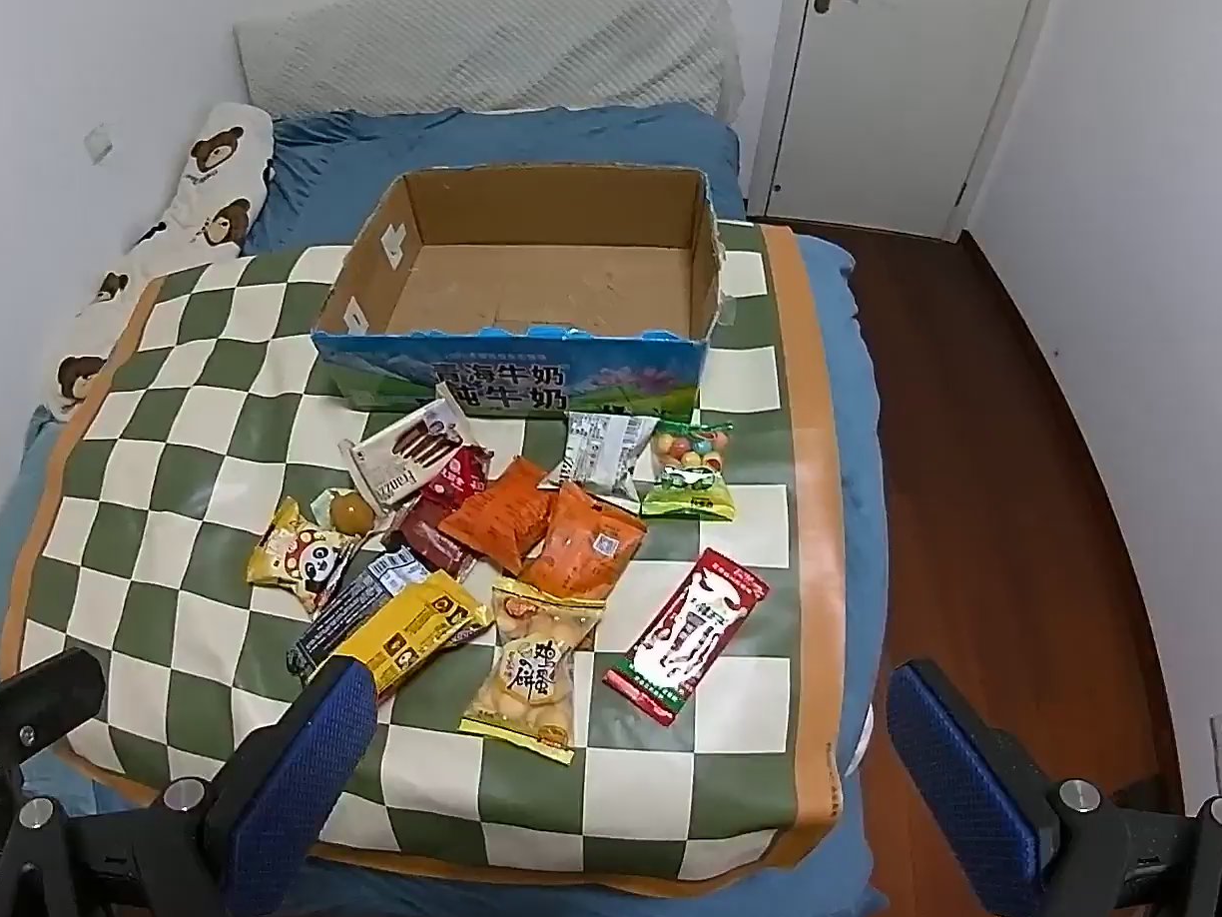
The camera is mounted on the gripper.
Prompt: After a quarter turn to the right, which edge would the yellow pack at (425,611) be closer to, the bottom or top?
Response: top

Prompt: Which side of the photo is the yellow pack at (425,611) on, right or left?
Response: left

